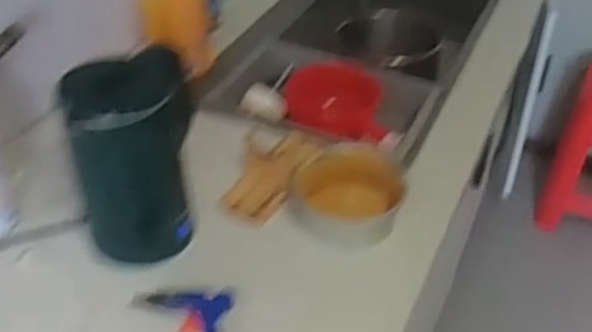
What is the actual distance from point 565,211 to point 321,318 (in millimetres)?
1363

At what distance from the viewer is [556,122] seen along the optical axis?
2135 mm

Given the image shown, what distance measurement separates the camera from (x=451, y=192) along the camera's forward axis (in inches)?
42.97

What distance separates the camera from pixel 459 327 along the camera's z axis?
170.2 cm

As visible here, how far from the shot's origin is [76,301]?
931mm

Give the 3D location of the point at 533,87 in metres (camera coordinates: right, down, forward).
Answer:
(0.638, -0.212, 1.807)

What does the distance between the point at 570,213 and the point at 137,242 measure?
59.79 inches

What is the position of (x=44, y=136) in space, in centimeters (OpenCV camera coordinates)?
(-37.3, -4.5, 112.7)

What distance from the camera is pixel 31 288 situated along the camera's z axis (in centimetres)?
95.1

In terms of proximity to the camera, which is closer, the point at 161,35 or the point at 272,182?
the point at 272,182

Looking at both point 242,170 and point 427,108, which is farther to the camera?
point 427,108

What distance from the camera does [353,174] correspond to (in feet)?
3.508

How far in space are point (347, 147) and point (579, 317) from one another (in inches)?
51.40

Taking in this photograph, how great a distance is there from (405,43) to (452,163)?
15.63 inches

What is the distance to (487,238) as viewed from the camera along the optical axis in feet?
6.860

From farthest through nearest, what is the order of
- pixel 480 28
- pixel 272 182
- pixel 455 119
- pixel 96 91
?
pixel 480 28
pixel 455 119
pixel 272 182
pixel 96 91

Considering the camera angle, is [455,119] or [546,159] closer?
[455,119]

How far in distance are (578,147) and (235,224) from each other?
1344 millimetres

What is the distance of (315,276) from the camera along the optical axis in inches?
39.70

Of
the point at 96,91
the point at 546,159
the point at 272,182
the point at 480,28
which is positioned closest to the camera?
the point at 96,91

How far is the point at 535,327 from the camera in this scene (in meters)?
2.035

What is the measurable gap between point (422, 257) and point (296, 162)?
0.788 feet

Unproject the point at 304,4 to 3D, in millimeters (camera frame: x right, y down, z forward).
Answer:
(23, -369, 1594)
